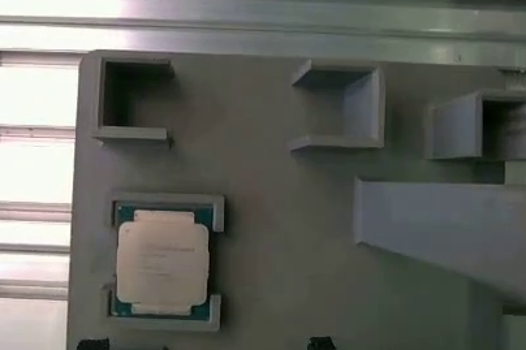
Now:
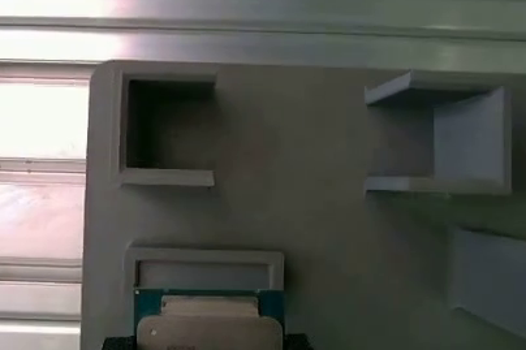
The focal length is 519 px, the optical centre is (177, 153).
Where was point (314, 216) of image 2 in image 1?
[250, 170]
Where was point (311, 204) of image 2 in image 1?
[248, 161]
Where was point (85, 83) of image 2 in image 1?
[75, 67]
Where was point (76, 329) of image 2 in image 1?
[66, 259]
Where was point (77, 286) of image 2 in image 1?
[67, 224]
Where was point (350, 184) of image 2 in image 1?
[279, 145]
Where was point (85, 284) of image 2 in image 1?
[74, 220]
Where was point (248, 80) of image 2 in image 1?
[200, 65]
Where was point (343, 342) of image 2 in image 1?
[272, 267]
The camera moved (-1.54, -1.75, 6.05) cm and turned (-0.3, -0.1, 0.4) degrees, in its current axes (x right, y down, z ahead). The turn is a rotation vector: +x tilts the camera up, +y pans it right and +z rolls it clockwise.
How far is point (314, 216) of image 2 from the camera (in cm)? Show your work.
In image 1: (250, 170)
Lens distortion: small
Corrected for the turn = (250, 170) rotated by (0.3, 0.1, -0.4) degrees = (251, 167)
Disparity in x = 251 - 314 = -63 px
Pixels from centre = 251 - 177 = 74 px
Depth = (focal length * move right - pixels from centre * move ahead) / disparity = (519 * (-1.54) - 74 * 6.05) / (-63) = (-799.26 - 447.7) / (-63) = -1246.96 / (-63) = 19.8 cm
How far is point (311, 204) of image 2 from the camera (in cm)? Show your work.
In image 1: (248, 161)
Lens distortion: small
Corrected for the turn = (248, 161) rotated by (0.3, 0.1, -0.4) degrees = (249, 158)
Disparity in x = 249 - 311 = -62 px
Pixels from centre = 249 - 177 = 72 px
Depth = (focal length * move right - pixels from centre * move ahead) / disparity = (519 * (-1.54) - 72 * 6.05) / (-62) = (-799.26 - 435.6) / (-62) = -1234.86 / (-62) = 19.9 cm
